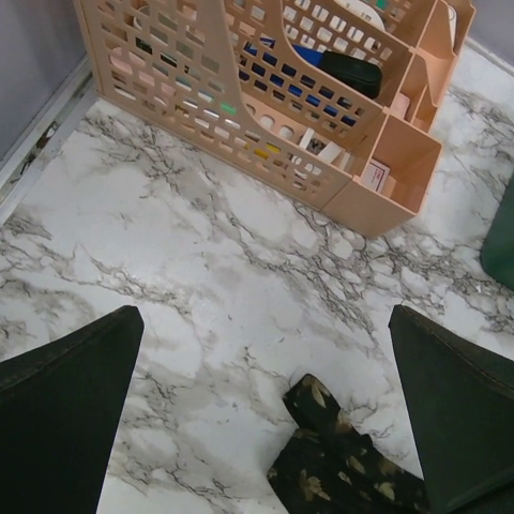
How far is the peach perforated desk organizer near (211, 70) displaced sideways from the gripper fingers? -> It comes to 4.9 centimetres left.
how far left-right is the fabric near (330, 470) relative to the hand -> Maybe 4.8 centimetres right.
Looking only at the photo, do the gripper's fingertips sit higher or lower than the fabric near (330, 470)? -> The gripper's fingertips are higher in the photo.
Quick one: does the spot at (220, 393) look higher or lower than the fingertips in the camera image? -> The spot at (220, 393) is lower in the camera image.
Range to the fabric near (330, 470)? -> The camera is 38.2 centimetres from the fabric near (330, 470).
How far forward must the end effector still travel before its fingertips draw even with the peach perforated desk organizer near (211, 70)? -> Approximately 23.2 centimetres.
